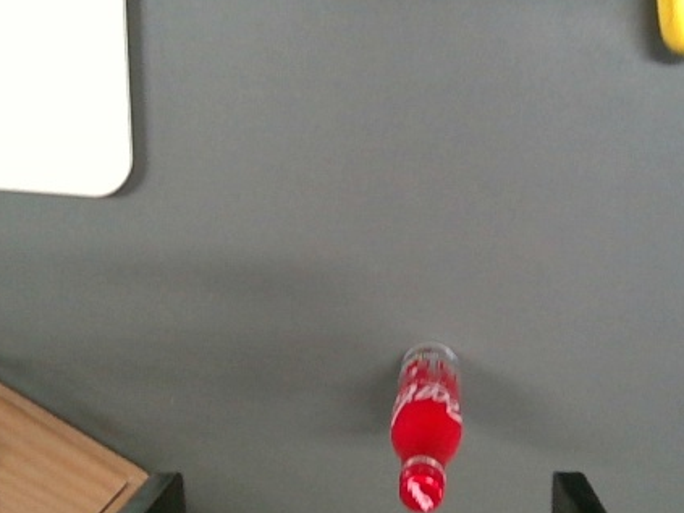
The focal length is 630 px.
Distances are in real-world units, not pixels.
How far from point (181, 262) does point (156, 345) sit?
3.26 inches

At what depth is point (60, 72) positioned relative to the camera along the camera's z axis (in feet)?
1.740

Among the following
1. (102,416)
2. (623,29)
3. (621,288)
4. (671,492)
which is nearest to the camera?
(623,29)

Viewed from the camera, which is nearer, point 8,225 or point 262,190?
point 262,190

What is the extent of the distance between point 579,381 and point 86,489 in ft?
1.434

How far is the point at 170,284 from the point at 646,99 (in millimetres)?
423

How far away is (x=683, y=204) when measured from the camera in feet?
1.571

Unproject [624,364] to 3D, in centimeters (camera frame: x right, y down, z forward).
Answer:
(24.4, 9.4, 51.5)

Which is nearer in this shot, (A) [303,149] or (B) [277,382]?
(A) [303,149]

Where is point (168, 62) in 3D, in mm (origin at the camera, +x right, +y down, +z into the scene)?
(-138, -156, 517)

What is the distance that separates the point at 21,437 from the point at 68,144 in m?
0.257

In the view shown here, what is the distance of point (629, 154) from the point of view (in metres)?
0.477

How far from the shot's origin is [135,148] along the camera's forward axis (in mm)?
538

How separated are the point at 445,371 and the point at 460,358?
4.6cm

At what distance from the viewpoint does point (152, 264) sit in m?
0.559

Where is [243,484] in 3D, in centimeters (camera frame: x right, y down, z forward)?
(-9.3, 21.6, 59.5)

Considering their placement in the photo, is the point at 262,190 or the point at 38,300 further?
the point at 38,300

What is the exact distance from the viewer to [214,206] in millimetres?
538

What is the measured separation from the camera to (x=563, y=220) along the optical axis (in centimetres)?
49.7

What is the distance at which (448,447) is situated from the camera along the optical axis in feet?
1.335

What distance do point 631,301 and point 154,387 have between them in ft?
1.411

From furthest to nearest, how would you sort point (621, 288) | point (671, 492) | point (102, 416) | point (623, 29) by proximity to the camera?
point (102, 416)
point (671, 492)
point (621, 288)
point (623, 29)

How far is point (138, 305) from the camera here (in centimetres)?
57.0
